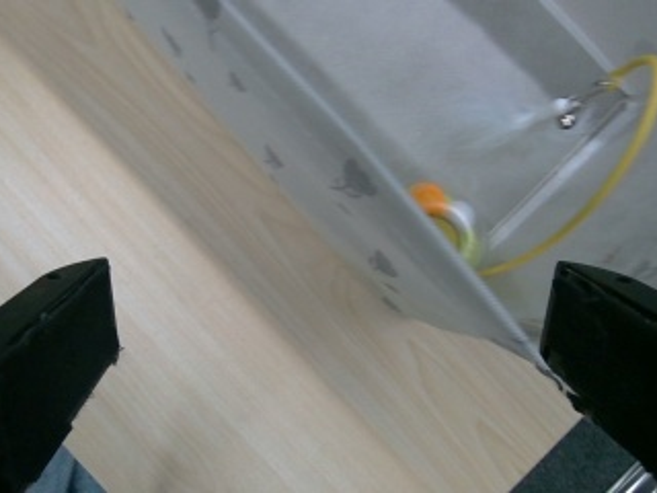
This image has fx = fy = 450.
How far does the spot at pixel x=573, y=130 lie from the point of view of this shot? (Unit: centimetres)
39.2 cm.
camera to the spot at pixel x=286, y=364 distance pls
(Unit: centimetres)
Looks like 35.8 cm.
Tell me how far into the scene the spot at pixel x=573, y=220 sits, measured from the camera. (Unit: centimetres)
30.8 cm, roughly.
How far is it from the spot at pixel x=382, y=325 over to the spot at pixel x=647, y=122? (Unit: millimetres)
Looks like 249 mm.
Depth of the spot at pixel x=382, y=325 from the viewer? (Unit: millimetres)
Maybe 369 mm.
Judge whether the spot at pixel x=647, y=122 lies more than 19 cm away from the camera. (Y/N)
Y
